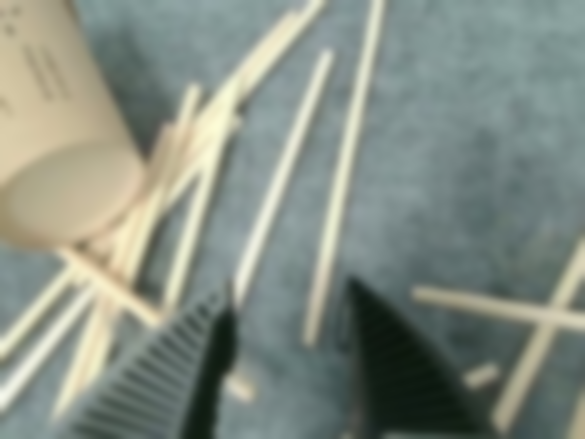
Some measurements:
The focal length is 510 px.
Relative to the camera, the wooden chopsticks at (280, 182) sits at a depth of 198 mm.
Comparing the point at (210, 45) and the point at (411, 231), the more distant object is the point at (210, 45).
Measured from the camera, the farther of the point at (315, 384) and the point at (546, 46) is the point at (546, 46).
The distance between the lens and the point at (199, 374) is 95 mm.
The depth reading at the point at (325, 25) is 233 mm.
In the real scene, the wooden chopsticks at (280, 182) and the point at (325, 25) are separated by 83 mm, point to point.
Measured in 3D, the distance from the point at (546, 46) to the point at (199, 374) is 198 mm.
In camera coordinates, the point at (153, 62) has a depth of 235 mm.
